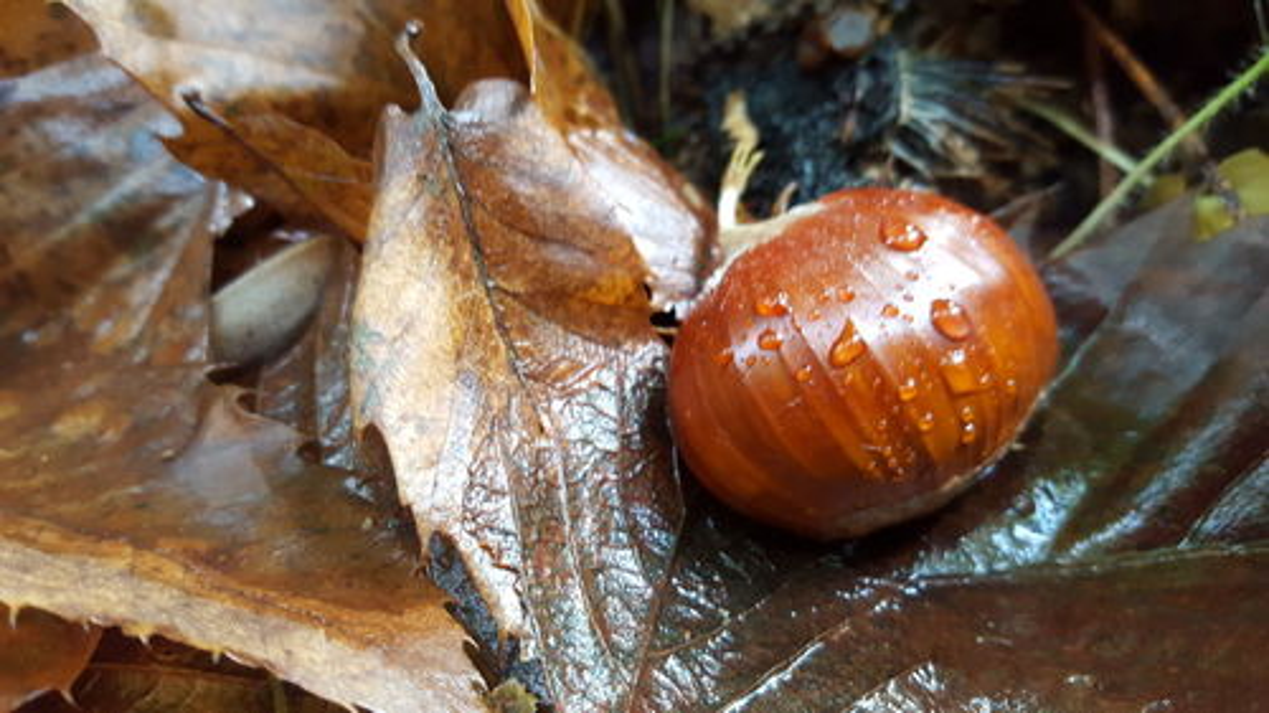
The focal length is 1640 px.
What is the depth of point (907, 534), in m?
0.125
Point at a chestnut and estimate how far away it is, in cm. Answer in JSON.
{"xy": [859, 361], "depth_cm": 11.4}
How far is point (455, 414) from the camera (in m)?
0.116
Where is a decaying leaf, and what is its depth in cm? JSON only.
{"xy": [521, 376], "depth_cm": 12.0}
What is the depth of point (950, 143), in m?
0.151
